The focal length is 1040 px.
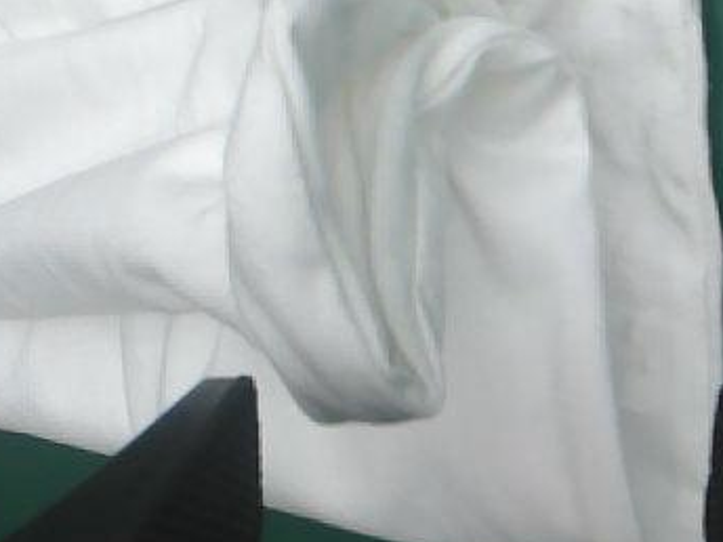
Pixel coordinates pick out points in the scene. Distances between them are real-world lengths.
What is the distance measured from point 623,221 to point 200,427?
10.9cm

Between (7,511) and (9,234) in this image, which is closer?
(9,234)

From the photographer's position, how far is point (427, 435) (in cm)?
21.1

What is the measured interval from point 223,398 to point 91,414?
168 mm

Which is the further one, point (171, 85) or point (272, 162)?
point (171, 85)

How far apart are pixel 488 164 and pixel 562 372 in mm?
40

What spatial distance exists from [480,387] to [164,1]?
0.112 meters

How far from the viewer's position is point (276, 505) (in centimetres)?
24.6

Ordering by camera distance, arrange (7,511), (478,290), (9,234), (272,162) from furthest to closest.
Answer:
(7,511), (9,234), (478,290), (272,162)

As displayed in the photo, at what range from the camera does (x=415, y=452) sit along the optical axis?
0.214m

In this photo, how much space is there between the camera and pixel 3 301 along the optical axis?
26.8cm

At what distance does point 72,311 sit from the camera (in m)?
0.265

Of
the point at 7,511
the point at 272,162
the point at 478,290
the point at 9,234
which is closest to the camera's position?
the point at 272,162

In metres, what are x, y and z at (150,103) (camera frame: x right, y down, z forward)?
(-0.048, -0.038, 0.240)

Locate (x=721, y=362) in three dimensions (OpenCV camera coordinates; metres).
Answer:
(0.066, 0.017, 0.188)

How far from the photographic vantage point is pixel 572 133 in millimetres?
181

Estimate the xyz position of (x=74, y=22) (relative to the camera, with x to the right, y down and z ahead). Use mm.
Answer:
(-69, -60, 256)

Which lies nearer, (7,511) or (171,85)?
(171,85)

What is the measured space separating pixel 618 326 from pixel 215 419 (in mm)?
107

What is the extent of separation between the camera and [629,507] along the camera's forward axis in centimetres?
18.6

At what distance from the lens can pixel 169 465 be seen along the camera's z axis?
0.100m

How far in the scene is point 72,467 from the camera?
1.011ft

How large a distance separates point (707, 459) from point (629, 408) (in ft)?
0.054
